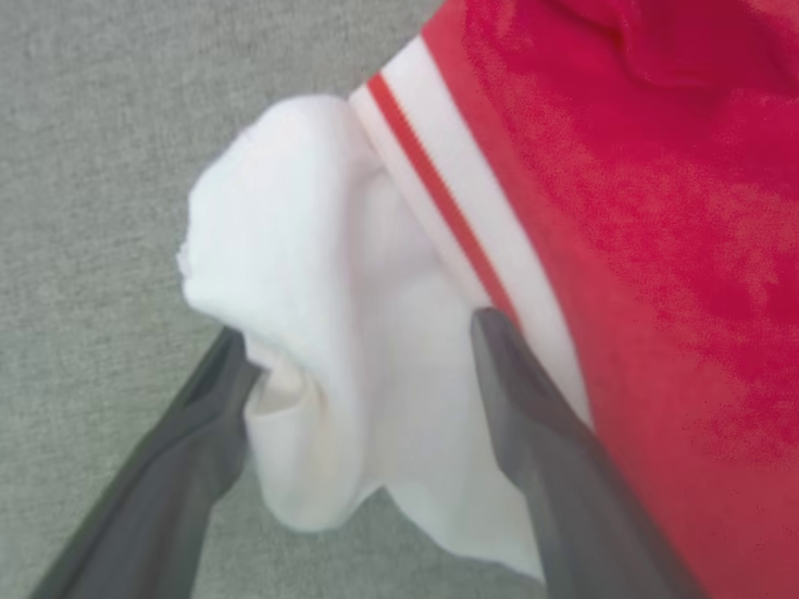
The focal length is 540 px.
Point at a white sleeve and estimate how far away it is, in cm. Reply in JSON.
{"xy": [313, 269], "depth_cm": 9.4}
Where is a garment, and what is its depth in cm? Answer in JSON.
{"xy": [728, 122], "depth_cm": 10.3}
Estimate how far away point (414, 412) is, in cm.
10.6
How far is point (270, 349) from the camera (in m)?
0.094
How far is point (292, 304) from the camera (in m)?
0.093
